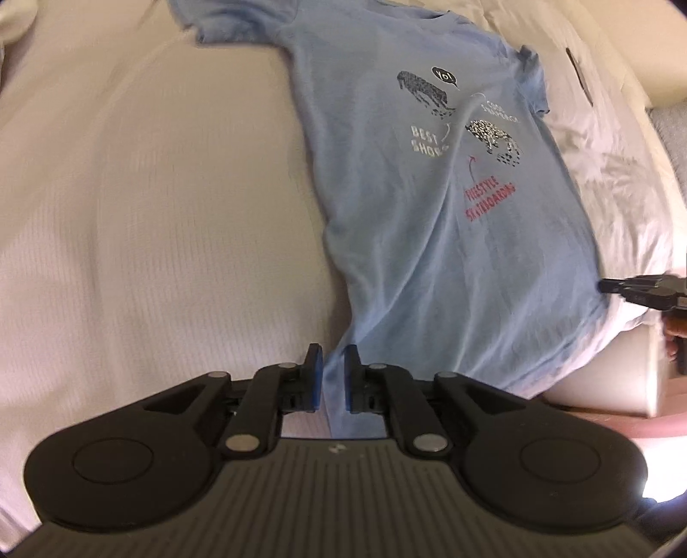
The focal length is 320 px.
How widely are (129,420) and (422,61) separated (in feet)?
1.26

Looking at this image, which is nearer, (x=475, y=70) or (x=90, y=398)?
(x=90, y=398)

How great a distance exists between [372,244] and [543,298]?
200mm

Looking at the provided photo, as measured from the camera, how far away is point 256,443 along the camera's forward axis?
0.06 meters

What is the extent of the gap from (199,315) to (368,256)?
9.8 cm

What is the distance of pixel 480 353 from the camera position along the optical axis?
0.21 m

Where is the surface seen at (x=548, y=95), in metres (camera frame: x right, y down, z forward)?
(0.399, -0.348, 0.434)

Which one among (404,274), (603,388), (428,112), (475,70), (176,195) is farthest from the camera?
(603,388)

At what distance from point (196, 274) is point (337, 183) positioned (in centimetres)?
9.8

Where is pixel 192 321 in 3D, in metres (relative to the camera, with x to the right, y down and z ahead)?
(-0.070, 0.021, 0.144)

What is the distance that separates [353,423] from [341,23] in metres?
0.35

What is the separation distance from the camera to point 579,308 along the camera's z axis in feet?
1.02

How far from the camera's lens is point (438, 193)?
216 mm

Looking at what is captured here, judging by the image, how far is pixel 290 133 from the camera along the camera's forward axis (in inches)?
7.58

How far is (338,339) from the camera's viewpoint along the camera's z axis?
6.96 inches

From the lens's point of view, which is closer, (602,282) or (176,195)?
(176,195)

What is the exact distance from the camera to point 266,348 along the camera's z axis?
15.9 centimetres

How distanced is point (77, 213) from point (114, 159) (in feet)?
0.12

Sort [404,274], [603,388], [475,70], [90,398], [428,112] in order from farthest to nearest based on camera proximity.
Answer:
[603,388], [475,70], [428,112], [404,274], [90,398]

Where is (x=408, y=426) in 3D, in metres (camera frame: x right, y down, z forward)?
(0.016, 0.033, 0.065)

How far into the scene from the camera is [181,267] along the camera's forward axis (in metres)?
0.15

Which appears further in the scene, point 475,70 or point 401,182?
point 475,70

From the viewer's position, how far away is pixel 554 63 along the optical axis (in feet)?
1.45
